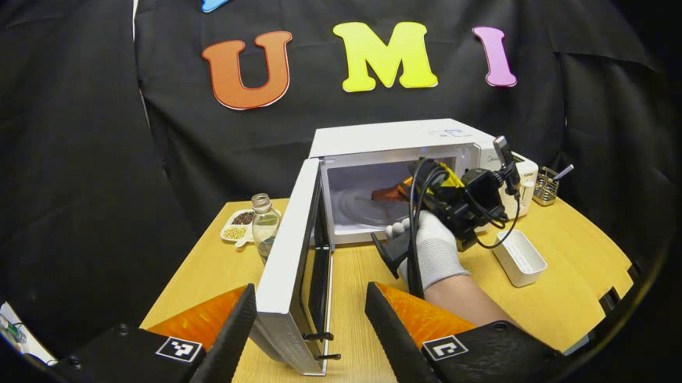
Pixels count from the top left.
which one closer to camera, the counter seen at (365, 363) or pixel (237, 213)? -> the counter seen at (365, 363)
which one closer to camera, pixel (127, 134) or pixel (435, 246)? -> pixel (435, 246)
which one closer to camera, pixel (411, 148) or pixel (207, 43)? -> pixel (411, 148)
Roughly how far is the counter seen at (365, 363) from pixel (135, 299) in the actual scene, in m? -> 0.846m
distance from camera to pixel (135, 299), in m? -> 0.592m
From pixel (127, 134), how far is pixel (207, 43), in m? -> 0.443m
